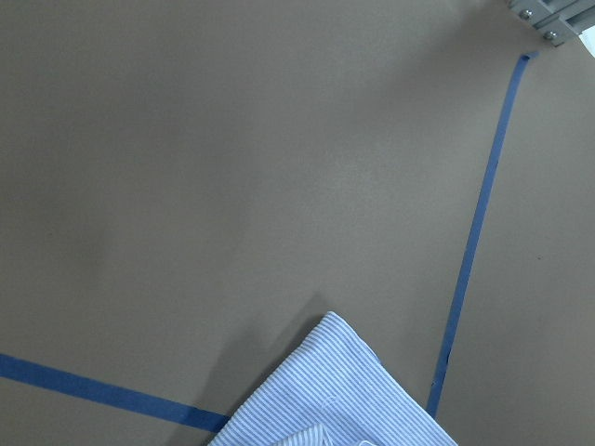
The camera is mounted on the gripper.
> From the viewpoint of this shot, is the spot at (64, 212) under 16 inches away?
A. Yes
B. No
A.
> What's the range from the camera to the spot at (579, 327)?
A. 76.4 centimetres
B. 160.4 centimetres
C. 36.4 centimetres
C.
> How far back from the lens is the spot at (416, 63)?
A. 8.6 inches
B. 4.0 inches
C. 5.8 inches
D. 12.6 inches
D.
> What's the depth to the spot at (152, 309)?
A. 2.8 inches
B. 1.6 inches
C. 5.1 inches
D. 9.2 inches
D.
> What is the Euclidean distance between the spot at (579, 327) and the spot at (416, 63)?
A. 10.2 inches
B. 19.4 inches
A.
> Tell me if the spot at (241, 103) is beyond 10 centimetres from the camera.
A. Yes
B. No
A.
